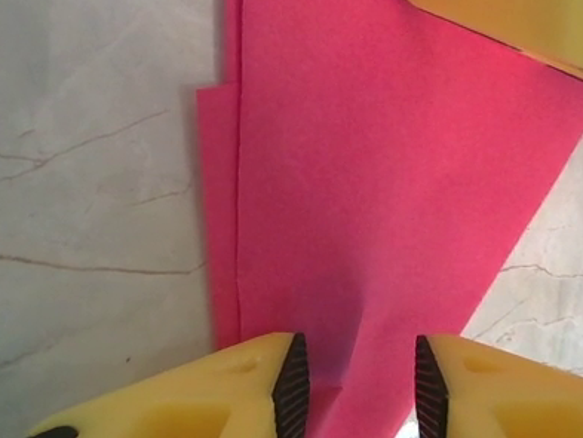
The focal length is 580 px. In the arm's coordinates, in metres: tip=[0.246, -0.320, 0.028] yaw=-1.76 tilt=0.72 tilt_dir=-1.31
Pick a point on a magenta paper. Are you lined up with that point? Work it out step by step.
Magenta paper: pixel (379, 156)
Where the gripper would land if it went straight down: (328, 342)
Error right in the picture ≈ 0.010 m
Error up in the picture ≈ 0.031 m
Picture right, in the arm's axes = (cos(yaw), sin(yaw)) = (cos(-1.76), sin(-1.76)) = (-0.188, -0.982)
Picture up, in the arm's axes = (-sin(yaw), cos(yaw)) = (0.982, -0.188)
Move = error right * picture right + error up * picture up = 0.010 * (-0.188, -0.982) + 0.031 * (0.982, -0.188) = (0.029, -0.016) m
Target = tip + move = (0.246, -0.320) + (0.029, -0.016) = (0.275, -0.336) m
Length of the move = sqrt(0.029^2 + (-0.016)^2) = 0.033 m
Lined up (within 0.02 m)? 0.033 >= 0.02, so no
